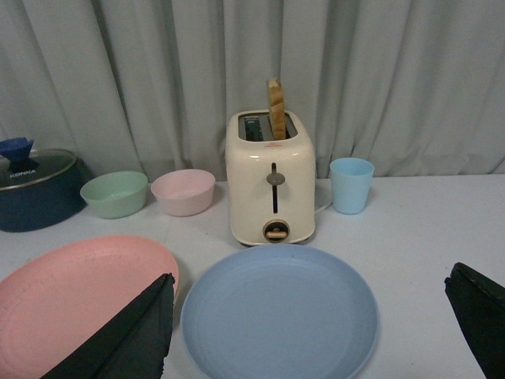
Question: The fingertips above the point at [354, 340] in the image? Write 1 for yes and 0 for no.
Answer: 1

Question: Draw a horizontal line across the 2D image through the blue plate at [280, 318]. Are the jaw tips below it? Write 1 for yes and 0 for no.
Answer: 0

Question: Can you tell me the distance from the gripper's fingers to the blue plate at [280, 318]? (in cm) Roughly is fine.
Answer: 32

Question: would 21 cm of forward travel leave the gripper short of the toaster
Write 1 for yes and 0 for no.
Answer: 1

